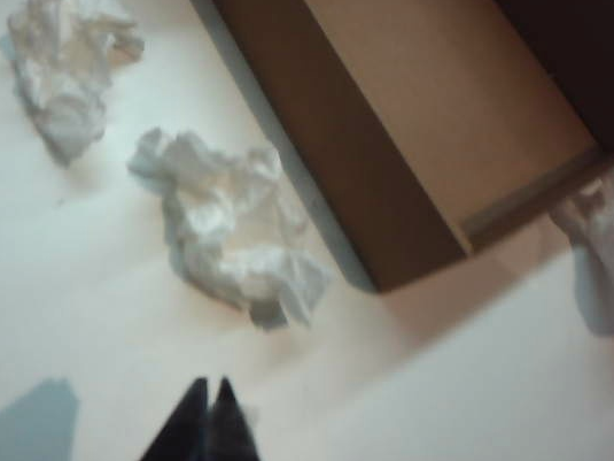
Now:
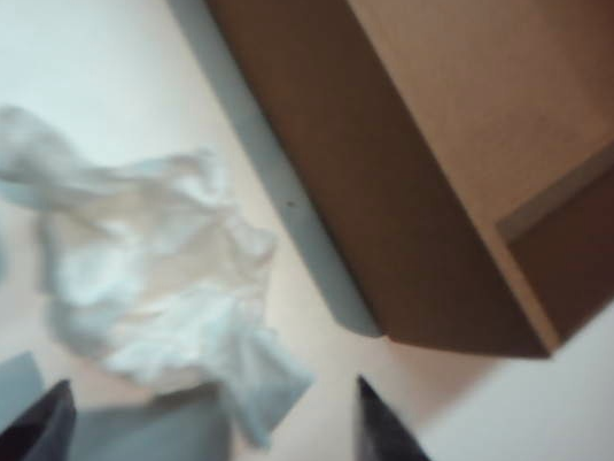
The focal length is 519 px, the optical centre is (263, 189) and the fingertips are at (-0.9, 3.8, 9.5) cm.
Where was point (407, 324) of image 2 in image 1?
[392, 272]
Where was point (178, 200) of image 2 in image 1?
[253, 178]
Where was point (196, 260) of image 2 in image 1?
[260, 225]
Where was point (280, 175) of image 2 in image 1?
[307, 185]
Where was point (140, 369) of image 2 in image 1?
[236, 273]
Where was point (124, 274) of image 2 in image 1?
[224, 219]
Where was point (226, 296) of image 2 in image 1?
[279, 247]
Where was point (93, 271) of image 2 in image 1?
[206, 218]
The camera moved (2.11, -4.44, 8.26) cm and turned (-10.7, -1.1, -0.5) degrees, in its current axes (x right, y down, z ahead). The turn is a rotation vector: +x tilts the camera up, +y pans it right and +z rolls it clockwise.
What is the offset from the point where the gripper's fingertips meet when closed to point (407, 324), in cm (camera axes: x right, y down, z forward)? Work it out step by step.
Match in image 1: (392, 272)
Lens distortion: small
Corrected for the turn = (392, 272) rotated by (10.7, 1.1, 0.5) degrees = (401, 176)
Disparity in y = 176 - 324 = -148 px
Pixels from centre = 176 - 189 = -13 px
Depth = (focal length * move down - pixels from centre * move ahead) / disparity = (519 * (-4.44) - (-13) * 8.26) / (-148) = (-2304.36 - (-107.38)) / (-148) = -2196.98 / (-148) = 14.8 cm
Right of the camera = (x - centre x) * depth / focal length = (407 - 263) * 14.8 / 519 = 4.1 cm
Down from the camera = (y - centre y) * depth / focal length = (324 - 189) * 14.8 / 519 = 3.8 cm
From the fingertips = (right, down, depth) - fingertips = (4.1, 3.8, 14.8) - (-0.9, 3.8, 9.5) = (5.0, 0.0, 5.3) cm
Between the fingers? no
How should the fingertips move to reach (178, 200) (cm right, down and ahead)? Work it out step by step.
Match in image 1: (253, 178)
Lens distortion: small
Corrected for the turn = (253, 178) rotated by (10.7, 1.1, 0.5) degrees = (263, 79)
Disparity in y = 79 - 200 = -121 px
Pixels from centre = 79 - 189 = -110 px
Depth = (focal length * move down - pixels from centre * move ahead) / disparity = (519 * (-4.44) - (-110) * 8.26) / (-121) = (-2304.36 - (-908.6)) / (-121) = -1395.76 / (-121) = 11.5 cm
Right of the camera = (x - centre x) * depth / focal length = (178 - 263) * 11.5 / 519 = -1.9 cm
Down from the camera = (y - centre y) * depth / focal length = (200 - 189) * 11.5 / 519 = 0.2 cm
From the fingertips = (right, down, depth) - fingertips = (-1.9, 0.2, 11.5) - (-0.9, 3.8, 9.5) = (-1.0, -3.6, 2.0) cm
Between the fingers? no
